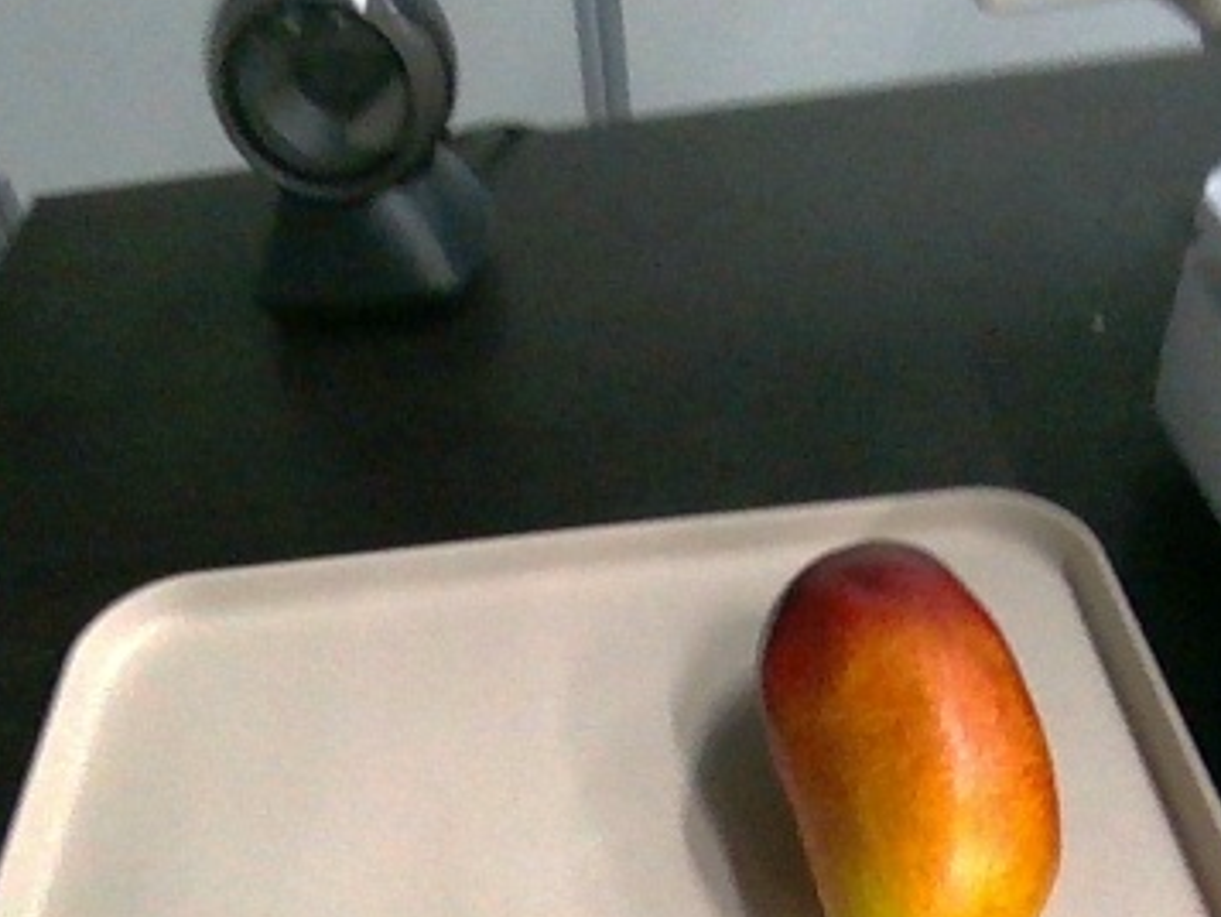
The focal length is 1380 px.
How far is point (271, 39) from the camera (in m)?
0.489
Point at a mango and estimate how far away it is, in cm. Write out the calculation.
Position in the image: (908, 740)
Edges: (790, 800), (1036, 717)
Size in the image = sqrt((1036 - 790)^2 + (800 - 717)^2) = 260 px
True size ≈ 5.7 cm
Depth = focal length * true size / size in the image = 1380 * 5.7 / 260 = 30.3 cm
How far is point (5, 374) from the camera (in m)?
0.558
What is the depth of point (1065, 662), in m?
0.371
